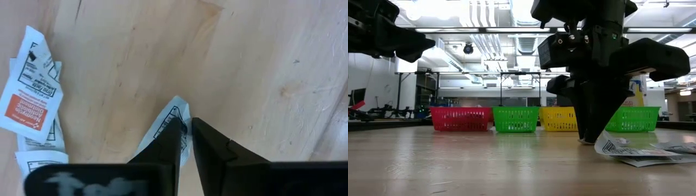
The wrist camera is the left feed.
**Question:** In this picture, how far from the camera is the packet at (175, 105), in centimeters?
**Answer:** Estimated at 10.8 cm.

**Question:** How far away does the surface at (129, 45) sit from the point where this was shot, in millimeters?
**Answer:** Its depth is about 104 mm.

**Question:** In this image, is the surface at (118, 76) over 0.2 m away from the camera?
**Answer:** No

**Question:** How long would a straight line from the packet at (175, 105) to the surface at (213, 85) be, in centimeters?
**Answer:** Roughly 2.6 cm.

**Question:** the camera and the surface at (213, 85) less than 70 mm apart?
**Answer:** No

